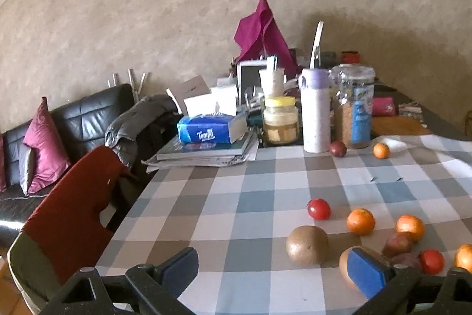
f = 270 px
deeper object, the red tomato seen at (319, 210) vs the yellow-lidded jar: yellow-lidded jar
the orange seen at (360, 223) span across (cm): 4.3
the orange seen at (360, 223) depth value (cm): 36.5
